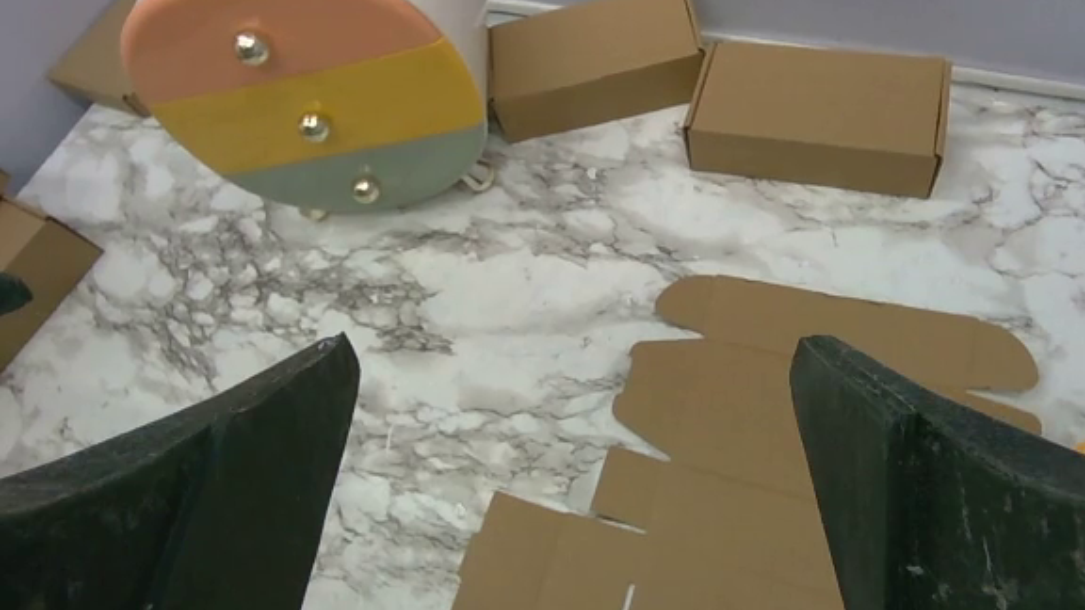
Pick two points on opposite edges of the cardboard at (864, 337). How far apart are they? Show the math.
Physical span ≈ 25.2 cm
Opposite edges: (656, 303), (1035, 365)
Span in pixels = sqrt((1035 - 656)^2 + (365 - 303)^2) = 384 px
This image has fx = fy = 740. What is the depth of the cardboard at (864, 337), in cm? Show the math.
Depth = focal length * physical span / span in pixels = 740 * 25.2 / 384 = 48.6 cm
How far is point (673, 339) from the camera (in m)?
0.531
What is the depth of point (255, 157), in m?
0.551
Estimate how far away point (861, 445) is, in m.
0.112
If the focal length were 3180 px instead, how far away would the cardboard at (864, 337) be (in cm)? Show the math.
Depth = focal length * physical span / span in pixels = 3180 * 25.2 / 384 = 208.7 cm
